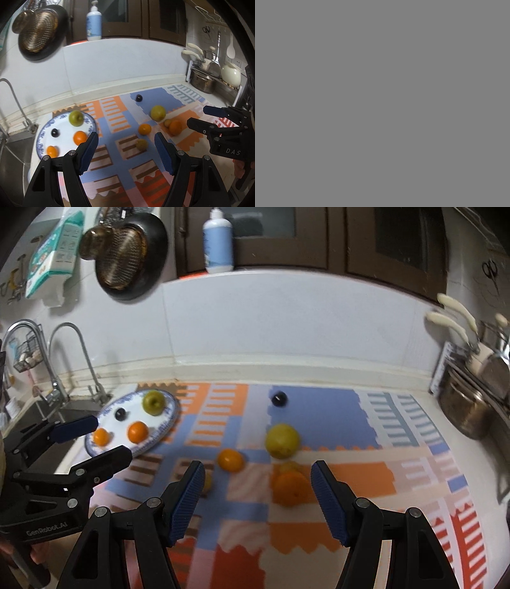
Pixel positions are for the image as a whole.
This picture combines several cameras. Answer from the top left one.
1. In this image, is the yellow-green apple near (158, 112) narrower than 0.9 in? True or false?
false
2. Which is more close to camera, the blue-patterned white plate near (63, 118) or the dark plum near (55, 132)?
The dark plum, by the look of it.
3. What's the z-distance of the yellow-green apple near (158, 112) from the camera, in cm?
Roughly 28 cm.
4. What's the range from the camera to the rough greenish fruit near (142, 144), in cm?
The depth is 21 cm.
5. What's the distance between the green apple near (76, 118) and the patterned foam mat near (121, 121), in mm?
Close to 140 mm.
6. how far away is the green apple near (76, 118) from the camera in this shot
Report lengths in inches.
Approximately 10 in.
